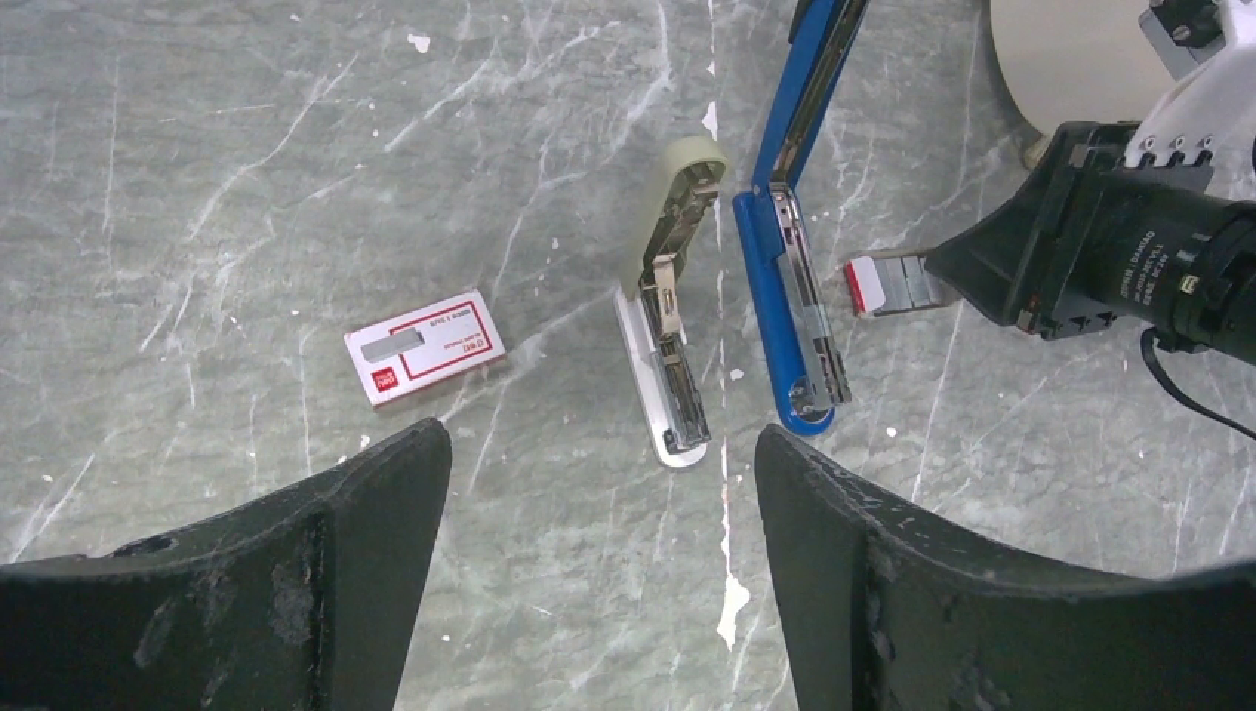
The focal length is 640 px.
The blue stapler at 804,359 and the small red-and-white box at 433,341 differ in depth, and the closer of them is the small red-and-white box.
